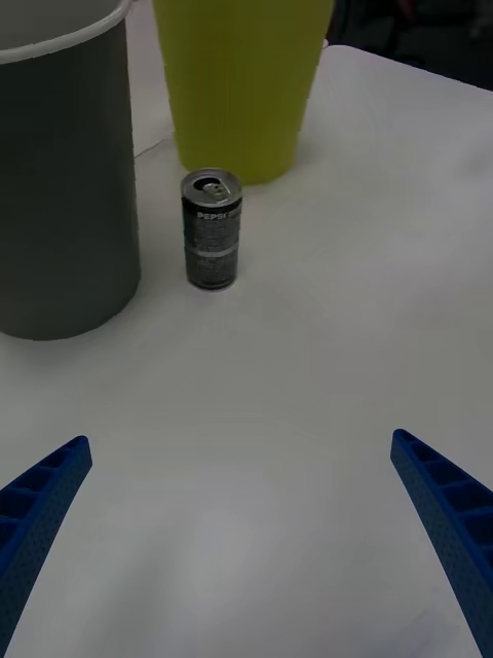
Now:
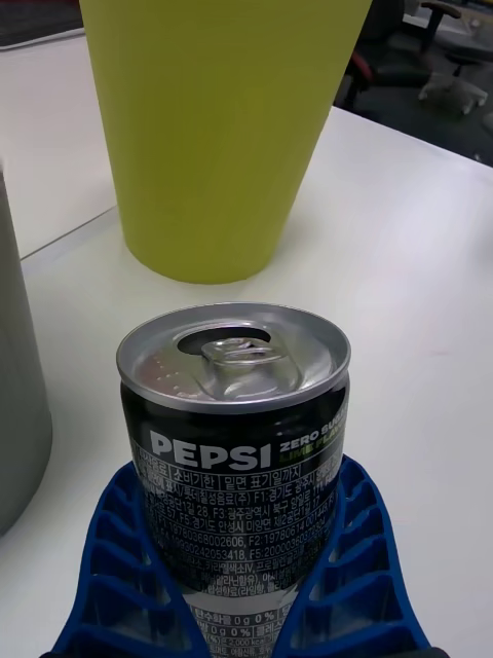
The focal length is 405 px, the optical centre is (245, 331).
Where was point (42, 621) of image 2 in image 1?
[144, 348]
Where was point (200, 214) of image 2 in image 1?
[233, 129]
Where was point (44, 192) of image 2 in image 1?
hidden
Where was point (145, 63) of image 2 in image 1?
[196, 21]
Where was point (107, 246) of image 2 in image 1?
[167, 162]
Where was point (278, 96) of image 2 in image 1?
[282, 38]
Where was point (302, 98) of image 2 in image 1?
[298, 39]
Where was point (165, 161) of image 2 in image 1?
[209, 90]
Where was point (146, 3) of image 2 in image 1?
out of view
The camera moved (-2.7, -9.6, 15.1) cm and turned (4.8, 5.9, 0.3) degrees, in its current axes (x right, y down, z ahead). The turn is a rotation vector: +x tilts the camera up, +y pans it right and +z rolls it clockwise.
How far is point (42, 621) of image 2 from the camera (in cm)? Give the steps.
Same point in image 1: (144, 348)
Lens distortion: small
Without the rotation = (144, 348) rotated by (-4.8, -5.9, -0.3) degrees = (98, 384)
Parallax in y = 384 − 621 = -237 px
Pixels from centre = 384 − 331 = 53 px
Depth = (focal length × move down − pixels from centre × move ahead) / parallax = (405 × (-9.6) − 53 × 15.1) / (-237) = (-3888 − 800.3) / (-237) = -4688.3 / (-237) = 19.8 cm
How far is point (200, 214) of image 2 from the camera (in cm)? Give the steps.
Same point in image 1: (233, 129)
Lens distortion: small
Without the rotation = (233, 129) rotated by (-4.8, -5.9, -0.3) degrees = (191, 168)
Parallax in y = 168 − 214 = -46 px
Pixels from centre = 168 − 331 = -163 px
Depth = (focal length × move down − pixels from centre × move ahead) / parallax = (405 × (-9.6) − (-163) × 15.1) / (-46) = (-3888 − (-2461.3)) / (-46) = -1426.7 / (-46) = 31.0 cm
